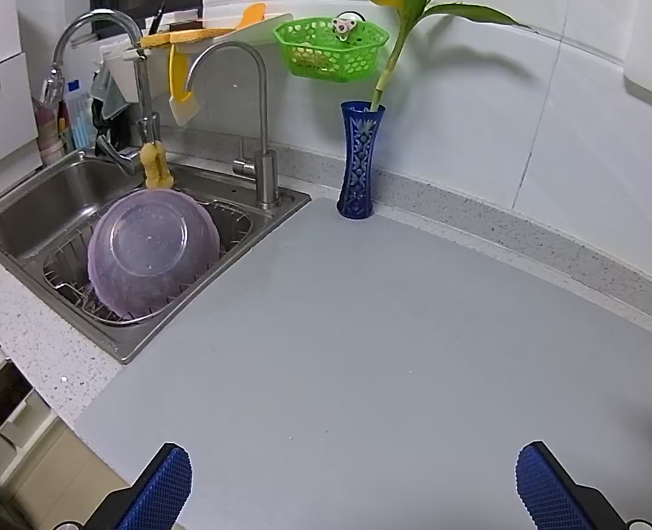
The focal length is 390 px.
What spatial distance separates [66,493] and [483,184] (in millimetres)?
1461

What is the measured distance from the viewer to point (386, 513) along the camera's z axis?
0.270 metres

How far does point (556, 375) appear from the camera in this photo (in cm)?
38.2

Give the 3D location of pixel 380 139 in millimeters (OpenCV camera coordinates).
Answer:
(83, -201, 597)

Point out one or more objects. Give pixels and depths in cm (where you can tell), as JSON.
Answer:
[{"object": "steel sink", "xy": [30, 213], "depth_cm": 80.2}, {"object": "pale grey kitchen worktop", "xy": [383, 354], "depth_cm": 40.4}, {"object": "tall blue glass vase", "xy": [361, 168]}, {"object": "upturned translucent purple plastic bowl", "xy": [149, 251], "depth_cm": 48.9}]

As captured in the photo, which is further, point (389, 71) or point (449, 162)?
point (449, 162)

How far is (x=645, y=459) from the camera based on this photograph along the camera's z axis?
28.7 cm

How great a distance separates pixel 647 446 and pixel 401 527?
0.313m

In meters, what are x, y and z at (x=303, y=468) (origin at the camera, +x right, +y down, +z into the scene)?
(-0.021, 0.172, 0.302)

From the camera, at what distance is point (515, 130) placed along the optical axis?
0.477 metres

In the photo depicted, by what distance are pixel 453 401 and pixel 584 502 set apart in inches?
12.44

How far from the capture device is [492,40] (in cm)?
42.6

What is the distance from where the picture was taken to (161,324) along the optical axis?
16.72 inches

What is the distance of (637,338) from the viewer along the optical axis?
0.432 metres

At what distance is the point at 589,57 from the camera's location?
0.365 meters

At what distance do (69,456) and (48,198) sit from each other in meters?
0.880

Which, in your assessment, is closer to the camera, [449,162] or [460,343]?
[460,343]

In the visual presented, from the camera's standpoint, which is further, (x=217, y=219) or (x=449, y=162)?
(x=217, y=219)
